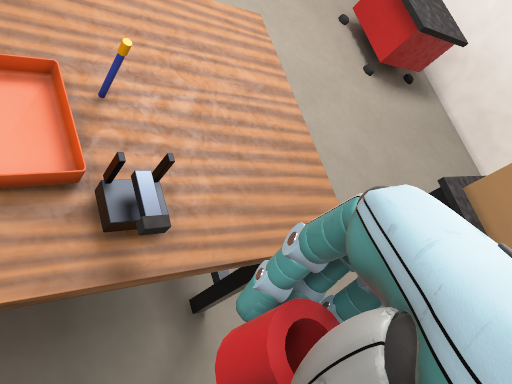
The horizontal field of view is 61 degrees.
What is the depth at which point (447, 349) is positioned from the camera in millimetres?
78

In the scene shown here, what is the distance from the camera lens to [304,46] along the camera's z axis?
3267 millimetres

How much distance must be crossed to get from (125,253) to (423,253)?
782 mm

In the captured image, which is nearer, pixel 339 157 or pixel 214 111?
pixel 214 111

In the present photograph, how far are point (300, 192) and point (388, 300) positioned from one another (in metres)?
1.081

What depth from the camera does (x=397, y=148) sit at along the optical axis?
3.340 metres

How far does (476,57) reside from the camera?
13.064ft

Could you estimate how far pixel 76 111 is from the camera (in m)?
0.904

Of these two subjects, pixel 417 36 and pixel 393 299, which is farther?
pixel 417 36

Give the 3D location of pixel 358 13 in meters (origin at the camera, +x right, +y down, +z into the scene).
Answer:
(0.880, -1.533, 3.715)

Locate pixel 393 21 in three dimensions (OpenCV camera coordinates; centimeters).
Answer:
(109.9, -136.2, 345.6)

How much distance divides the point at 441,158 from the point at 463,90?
868mm

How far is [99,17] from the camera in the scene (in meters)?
1.065

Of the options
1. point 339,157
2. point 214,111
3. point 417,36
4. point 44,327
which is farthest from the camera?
point 417,36

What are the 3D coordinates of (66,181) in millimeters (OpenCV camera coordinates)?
(-353, -20, 805)

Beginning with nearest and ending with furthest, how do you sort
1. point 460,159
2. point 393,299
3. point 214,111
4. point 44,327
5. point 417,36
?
point 393,299 < point 214,111 < point 44,327 < point 417,36 < point 460,159

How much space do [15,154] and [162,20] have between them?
0.601 meters

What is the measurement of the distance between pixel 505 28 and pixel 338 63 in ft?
5.297

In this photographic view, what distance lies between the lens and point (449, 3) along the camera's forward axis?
4.158 meters

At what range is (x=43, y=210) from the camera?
772mm

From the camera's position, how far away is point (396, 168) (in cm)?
319.2

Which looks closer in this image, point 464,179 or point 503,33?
point 464,179

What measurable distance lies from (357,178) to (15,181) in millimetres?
2373
